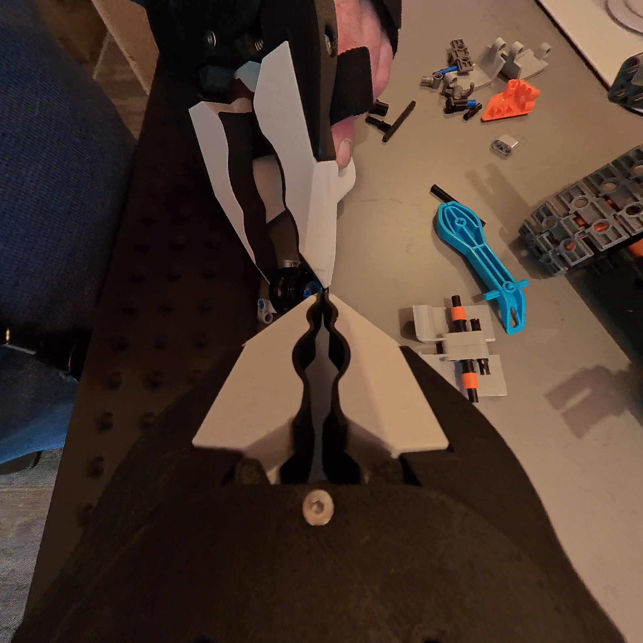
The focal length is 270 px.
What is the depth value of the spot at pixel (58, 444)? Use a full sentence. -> Along the camera's viewing axis, the spot at pixel (58, 444) is 21.9 centimetres out.
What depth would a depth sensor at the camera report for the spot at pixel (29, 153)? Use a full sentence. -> The z-distance from the camera to the spot at pixel (29, 153) is 13.1 centimetres.
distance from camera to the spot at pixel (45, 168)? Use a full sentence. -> The spot at pixel (45, 168) sits 13.8 centimetres from the camera.
